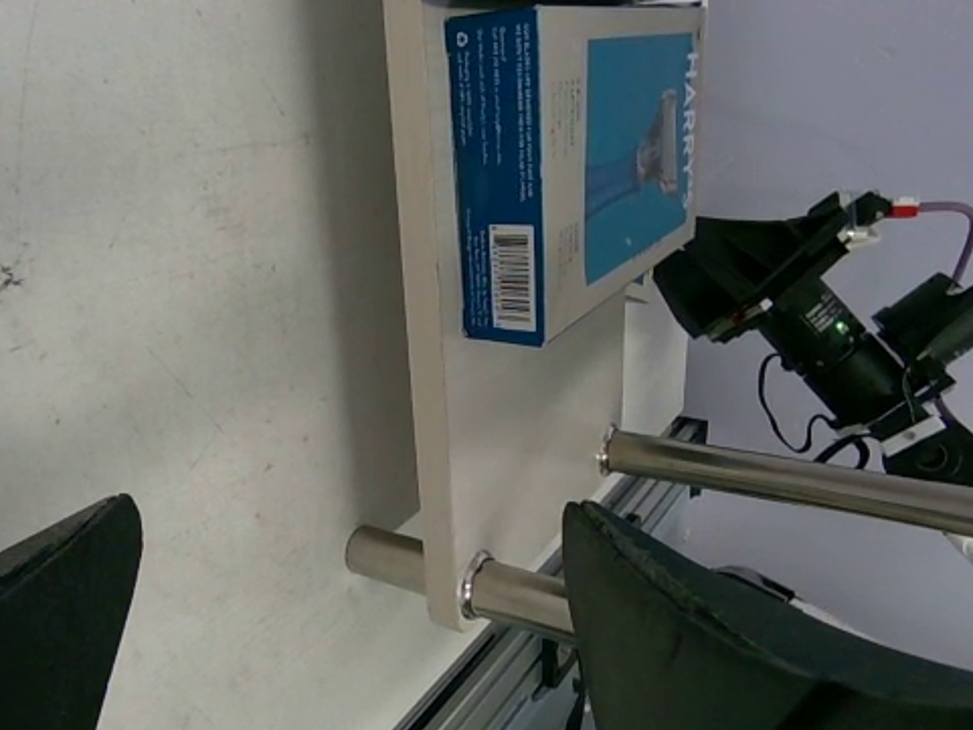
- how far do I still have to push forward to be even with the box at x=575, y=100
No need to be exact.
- About 18 centimetres.
